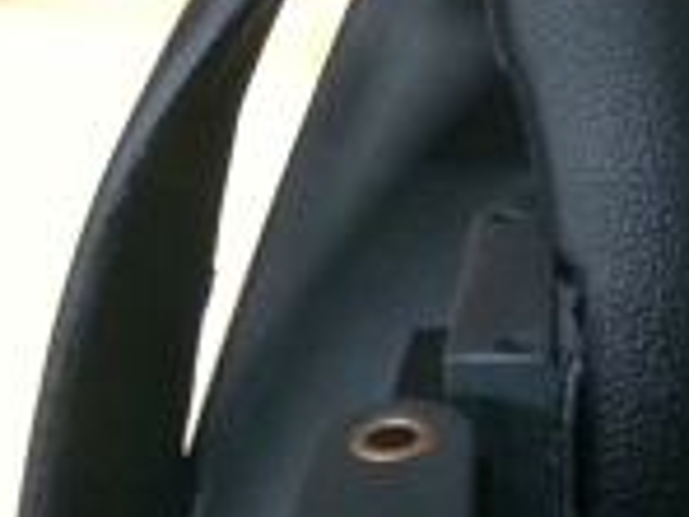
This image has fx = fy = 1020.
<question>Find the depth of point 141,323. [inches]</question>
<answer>7.0</answer>
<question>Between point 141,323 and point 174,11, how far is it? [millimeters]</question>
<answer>68</answer>
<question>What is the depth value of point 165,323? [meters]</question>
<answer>0.179</answer>
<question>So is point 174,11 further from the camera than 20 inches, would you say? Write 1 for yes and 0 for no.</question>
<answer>0</answer>
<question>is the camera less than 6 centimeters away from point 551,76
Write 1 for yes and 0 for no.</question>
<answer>0</answer>
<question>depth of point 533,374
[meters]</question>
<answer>0.071</answer>
